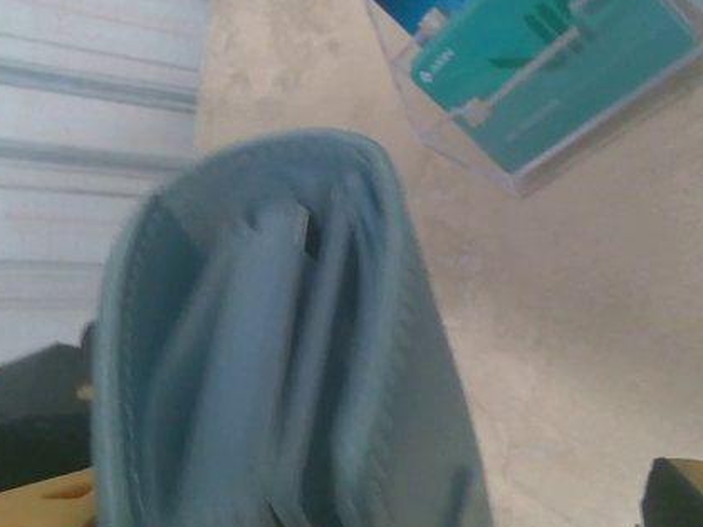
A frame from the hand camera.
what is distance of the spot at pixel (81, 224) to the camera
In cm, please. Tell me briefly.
Looks like 68.6 cm.

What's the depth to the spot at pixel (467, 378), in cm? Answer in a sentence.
It's roughly 28.8 cm from the lens.

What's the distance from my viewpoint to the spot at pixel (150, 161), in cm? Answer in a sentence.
I'd say 70.2 cm.

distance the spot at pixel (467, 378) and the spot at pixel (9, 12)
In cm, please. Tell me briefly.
Estimated: 55.6 cm.

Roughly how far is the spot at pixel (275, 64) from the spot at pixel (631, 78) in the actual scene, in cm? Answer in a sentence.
My estimate is 32.5 cm.

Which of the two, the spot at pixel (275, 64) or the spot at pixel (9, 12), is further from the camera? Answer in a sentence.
My answer is the spot at pixel (9, 12).

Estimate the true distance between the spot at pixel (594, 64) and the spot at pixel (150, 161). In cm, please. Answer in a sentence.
The distance is about 57.8 cm.

